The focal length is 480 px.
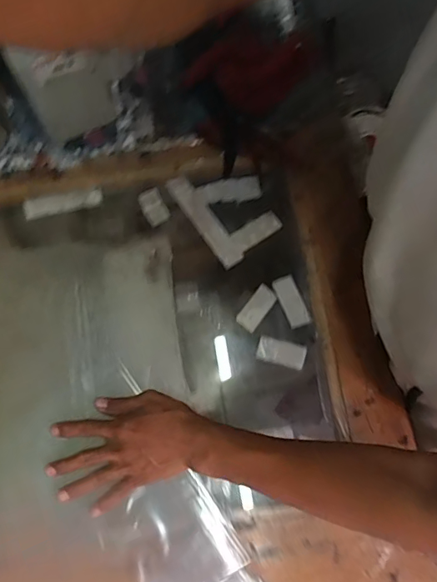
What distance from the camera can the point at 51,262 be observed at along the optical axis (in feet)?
1.98

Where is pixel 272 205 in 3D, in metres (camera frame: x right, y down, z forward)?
(0.068, -0.109, 0.640)

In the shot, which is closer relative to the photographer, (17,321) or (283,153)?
(17,321)

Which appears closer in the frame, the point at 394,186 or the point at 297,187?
the point at 394,186

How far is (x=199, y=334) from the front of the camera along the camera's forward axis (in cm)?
58.4

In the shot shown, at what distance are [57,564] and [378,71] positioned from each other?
2.280ft

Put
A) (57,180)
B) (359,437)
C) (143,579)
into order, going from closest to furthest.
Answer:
1. (143,579)
2. (359,437)
3. (57,180)

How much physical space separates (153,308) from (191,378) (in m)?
0.10

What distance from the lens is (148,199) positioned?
2.095ft

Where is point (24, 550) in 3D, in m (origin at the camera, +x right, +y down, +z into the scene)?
(-0.217, 0.291, 0.508)

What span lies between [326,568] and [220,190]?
0.46 metres

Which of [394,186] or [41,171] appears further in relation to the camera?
[41,171]

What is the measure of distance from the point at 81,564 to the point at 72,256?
0.36 metres

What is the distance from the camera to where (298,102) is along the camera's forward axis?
65.9 cm

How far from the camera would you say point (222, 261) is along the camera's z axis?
61.9 cm

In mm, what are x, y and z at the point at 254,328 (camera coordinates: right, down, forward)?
(44, 46, 592)

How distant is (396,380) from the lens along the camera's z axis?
1.875ft

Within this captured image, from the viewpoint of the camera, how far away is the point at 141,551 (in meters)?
0.51

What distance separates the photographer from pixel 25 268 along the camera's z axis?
59.8 cm

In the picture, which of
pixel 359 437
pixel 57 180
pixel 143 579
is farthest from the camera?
pixel 57 180

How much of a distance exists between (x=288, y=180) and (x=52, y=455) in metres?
0.45

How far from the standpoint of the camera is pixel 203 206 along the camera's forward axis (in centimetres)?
63.4

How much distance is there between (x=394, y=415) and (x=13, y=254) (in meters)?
0.50
